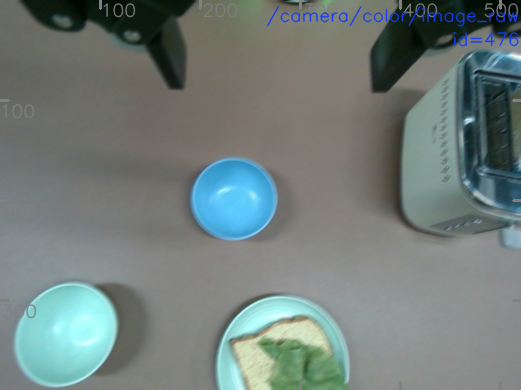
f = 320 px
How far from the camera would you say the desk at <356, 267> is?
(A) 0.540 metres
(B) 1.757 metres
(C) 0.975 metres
A

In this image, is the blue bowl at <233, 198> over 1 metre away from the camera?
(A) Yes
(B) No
B

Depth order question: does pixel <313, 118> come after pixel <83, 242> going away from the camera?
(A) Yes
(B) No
A

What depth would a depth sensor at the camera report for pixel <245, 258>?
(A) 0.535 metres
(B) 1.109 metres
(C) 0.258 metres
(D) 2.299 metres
A

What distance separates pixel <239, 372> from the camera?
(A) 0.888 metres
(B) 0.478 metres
B

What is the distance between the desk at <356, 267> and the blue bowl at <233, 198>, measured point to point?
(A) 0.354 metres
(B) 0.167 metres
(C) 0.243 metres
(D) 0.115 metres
C

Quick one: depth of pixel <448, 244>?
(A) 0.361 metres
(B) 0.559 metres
B

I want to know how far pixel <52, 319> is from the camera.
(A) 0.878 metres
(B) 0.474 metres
B

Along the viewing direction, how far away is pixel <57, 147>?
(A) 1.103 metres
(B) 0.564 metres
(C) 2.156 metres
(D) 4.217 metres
B

